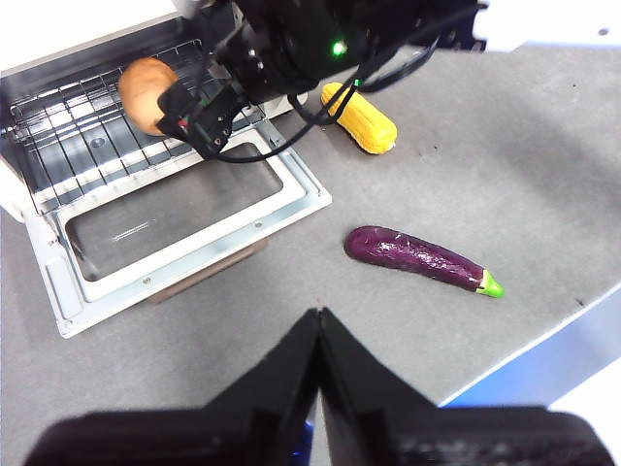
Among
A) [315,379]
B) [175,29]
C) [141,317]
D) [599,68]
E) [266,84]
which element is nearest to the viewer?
[315,379]

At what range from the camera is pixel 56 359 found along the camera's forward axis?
1.440 ft

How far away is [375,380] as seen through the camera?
87mm

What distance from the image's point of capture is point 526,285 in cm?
47.9

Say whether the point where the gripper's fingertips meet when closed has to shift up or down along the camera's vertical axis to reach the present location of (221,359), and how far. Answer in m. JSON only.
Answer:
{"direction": "down", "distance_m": 0.096}

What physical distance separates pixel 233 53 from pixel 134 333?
292 millimetres

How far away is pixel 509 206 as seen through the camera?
0.531 meters

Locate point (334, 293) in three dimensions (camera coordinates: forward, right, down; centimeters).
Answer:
(47.3, 1.8, 6.5)

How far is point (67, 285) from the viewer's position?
41.9cm

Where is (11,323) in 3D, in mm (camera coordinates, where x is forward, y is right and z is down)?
(457, -317, 93)

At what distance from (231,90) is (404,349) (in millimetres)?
293

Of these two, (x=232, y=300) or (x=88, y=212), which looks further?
(x=88, y=212)

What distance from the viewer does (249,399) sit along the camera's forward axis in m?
0.081

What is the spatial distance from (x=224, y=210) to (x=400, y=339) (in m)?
0.250

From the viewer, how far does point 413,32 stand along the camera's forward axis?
0.267m

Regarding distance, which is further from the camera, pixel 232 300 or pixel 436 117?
pixel 436 117

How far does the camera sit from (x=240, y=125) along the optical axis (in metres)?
0.544

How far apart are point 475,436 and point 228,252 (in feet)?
1.336

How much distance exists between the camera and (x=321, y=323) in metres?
0.117

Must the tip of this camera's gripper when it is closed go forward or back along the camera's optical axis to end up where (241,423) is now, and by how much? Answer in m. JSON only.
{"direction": "back", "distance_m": 0.068}

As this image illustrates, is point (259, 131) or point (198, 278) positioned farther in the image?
point (259, 131)

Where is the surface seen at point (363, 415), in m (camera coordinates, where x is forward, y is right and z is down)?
(0.067, 0.007, 0.027)

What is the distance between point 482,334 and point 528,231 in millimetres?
144

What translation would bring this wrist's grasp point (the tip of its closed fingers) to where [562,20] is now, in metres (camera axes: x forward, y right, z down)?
(0.134, 0.141, -0.153)

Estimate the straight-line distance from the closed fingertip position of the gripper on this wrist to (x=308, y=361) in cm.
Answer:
2.5

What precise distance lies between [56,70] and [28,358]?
0.346 meters

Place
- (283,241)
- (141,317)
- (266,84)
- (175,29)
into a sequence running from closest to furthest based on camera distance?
(266,84) → (141,317) → (283,241) → (175,29)
